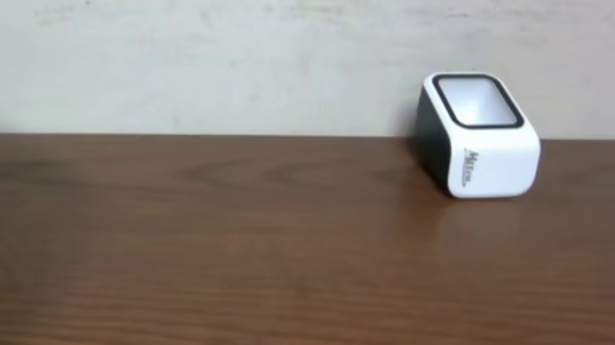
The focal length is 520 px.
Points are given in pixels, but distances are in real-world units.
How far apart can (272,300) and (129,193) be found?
201mm

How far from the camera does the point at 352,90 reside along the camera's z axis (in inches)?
24.30

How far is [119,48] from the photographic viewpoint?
1.840ft

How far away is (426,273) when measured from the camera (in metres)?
0.41

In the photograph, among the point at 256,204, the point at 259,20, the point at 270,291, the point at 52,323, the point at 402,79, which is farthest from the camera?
the point at 402,79

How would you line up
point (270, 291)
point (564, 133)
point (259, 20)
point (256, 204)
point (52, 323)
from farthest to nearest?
point (564, 133)
point (259, 20)
point (256, 204)
point (270, 291)
point (52, 323)

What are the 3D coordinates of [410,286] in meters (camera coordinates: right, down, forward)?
(0.075, 0.085, 0.393)

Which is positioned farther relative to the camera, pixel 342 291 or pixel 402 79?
pixel 402 79

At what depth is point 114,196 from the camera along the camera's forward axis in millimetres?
475

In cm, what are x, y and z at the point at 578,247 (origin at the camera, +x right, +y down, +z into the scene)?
(22.5, 6.4, 45.9)

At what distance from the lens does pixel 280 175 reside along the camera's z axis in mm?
536

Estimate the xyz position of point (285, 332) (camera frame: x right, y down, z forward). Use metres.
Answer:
(-0.015, 0.106, 0.337)

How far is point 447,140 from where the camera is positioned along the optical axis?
19.88 inches

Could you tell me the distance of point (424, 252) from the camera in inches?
17.11

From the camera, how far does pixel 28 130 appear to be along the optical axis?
1.920ft

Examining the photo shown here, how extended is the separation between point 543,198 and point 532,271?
0.446 feet

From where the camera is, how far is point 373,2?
579 millimetres

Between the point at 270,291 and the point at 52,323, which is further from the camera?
the point at 270,291

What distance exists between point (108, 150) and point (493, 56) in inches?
17.43

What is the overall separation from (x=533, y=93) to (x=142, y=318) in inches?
20.55

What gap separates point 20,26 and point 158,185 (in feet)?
0.77

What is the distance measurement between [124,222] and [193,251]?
0.08 meters

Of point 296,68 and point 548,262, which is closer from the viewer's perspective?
point 548,262
